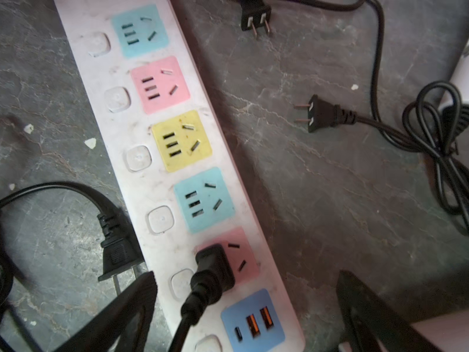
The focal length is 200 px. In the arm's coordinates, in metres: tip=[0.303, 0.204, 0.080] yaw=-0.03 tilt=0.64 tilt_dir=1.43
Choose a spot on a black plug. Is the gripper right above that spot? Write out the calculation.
Black plug: pixel (214, 268)
Where the gripper would land: (242, 263)
Gap right in the picture: about -0.017 m
Gap up in the picture: about 0.001 m
Picture right, in the arm's axes = (cos(yaw), sin(yaw)) = (cos(-0.03), sin(-0.03)) = (1.000, -0.030)
Picture up, in the arm's axes = (-sin(yaw), cos(yaw)) = (0.030, 1.000)
Move = gap right * picture right + gap up * picture up = -0.017 * (1.000, -0.030) + 0.001 * (0.030, 1.000) = (-0.017, 0.002) m
Target = tip + move = (0.303, 0.204) + (-0.017, 0.002) = (0.286, 0.206) m
Length of the move = sqrt((-0.017)^2 + 0.002^2) = 0.017 m
Lined up (within 0.02 m)? 0.017 < 0.02, so yes
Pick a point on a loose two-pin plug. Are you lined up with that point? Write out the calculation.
Loose two-pin plug: pixel (321, 114)
Where the gripper would land: (242, 263)
Gap right in the picture: about 0.068 m
Gap up in the picture: about 0.107 m
Picture right, in the arm's axes = (cos(yaw), sin(yaw)) = (cos(-0.03), sin(-0.03)) = (1.000, -0.030)
Picture up, in the arm's axes = (-sin(yaw), cos(yaw)) = (0.030, 1.000)
Move = gap right * picture right + gap up * picture up = 0.068 * (1.000, -0.030) + 0.107 * (0.030, 1.000) = (0.071, 0.105) m
Target = tip + move = (0.303, 0.204) + (0.071, 0.105) = (0.374, 0.309) m
Length of the move = sqrt(0.071^2 + 0.105^2) = 0.127 m
Lined up (within 0.02 m)? 0.127 >= 0.02, so no
